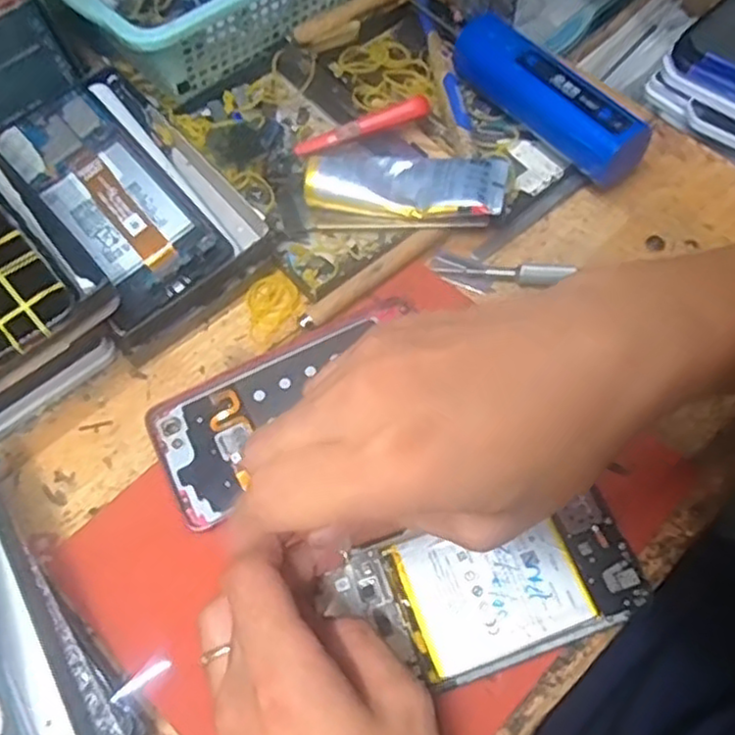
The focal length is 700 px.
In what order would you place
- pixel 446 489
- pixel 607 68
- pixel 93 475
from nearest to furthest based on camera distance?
pixel 446 489 → pixel 93 475 → pixel 607 68

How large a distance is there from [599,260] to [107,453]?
0.295m

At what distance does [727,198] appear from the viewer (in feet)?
1.380

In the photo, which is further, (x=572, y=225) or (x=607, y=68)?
(x=607, y=68)

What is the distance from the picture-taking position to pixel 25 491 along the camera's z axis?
0.355m

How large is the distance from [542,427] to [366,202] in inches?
9.18

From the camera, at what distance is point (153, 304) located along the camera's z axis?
1.224ft

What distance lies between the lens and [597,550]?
1.051ft

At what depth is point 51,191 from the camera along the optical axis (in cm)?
39.3

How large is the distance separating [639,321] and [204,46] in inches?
13.14

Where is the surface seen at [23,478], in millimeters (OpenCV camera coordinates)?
(-178, 57, 358)

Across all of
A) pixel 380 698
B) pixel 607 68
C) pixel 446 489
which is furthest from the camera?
pixel 607 68

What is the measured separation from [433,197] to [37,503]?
265mm

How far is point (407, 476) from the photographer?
7.99 inches

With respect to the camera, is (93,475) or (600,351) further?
(93,475)

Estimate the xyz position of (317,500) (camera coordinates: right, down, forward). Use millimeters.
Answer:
(-15, 40, 209)

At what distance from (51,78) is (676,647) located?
0.538 m

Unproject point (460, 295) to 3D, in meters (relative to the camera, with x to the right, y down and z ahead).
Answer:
(0.053, -0.041, 0.396)

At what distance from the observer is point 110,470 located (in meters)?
0.360

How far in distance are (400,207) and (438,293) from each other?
5.4cm

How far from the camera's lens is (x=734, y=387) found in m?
0.242

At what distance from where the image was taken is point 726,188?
42.3 cm
